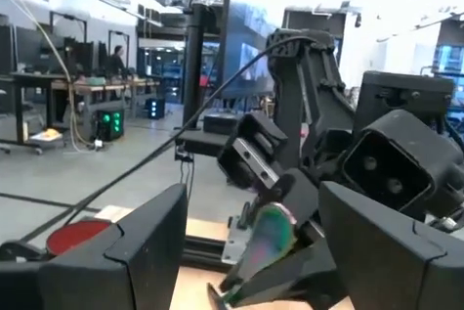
Operator check: the iridescent spoon at (270, 232) left or right of TCP? Answer in a sentence.
To grasp the iridescent spoon at (270, 232), the jaws have to slide right.
Using the camera on my hand, how far up or down is the iridescent spoon at (270, 232) from where I point (m)? Roughly is fine. Answer in a sentence.
Measured in the wrist cam image, the iridescent spoon at (270, 232)'s vertical distance from the end effector's aim line is 0.05 m down.
What's the distance from my viewpoint to the iridescent spoon at (270, 232) (m)? Roughly is fine. Answer in a sentence.
The camera is separated from the iridescent spoon at (270, 232) by 0.17 m.
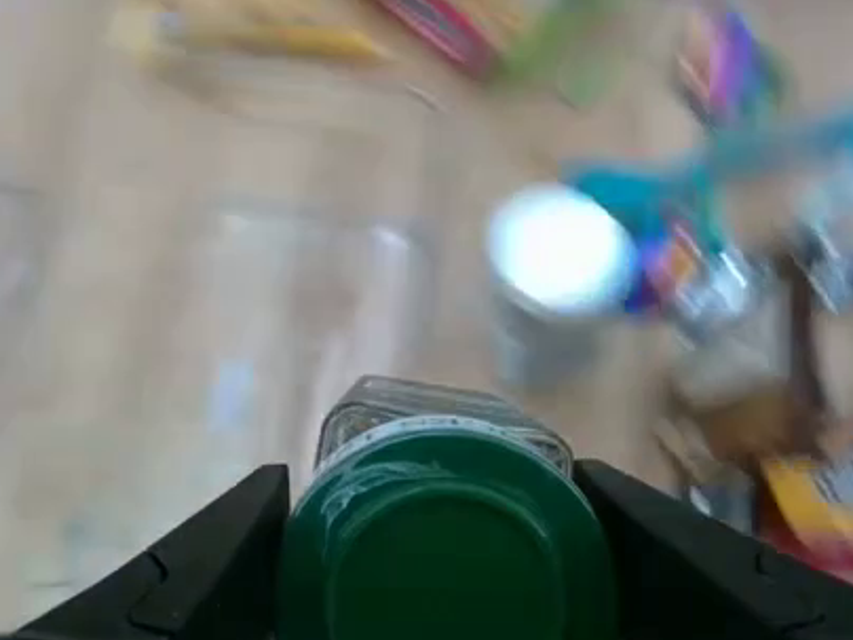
Operator check: the white-lidded spice jar at (560, 265) left or right of TCP? Answer in a sentence.
To grasp the white-lidded spice jar at (560, 265), the jaws have to slide right.
What's the distance from my viewpoint to the white-lidded spice jar at (560, 265) (m)? Roughly is fine. Answer in a sentence.
The camera is separated from the white-lidded spice jar at (560, 265) by 0.24 m.
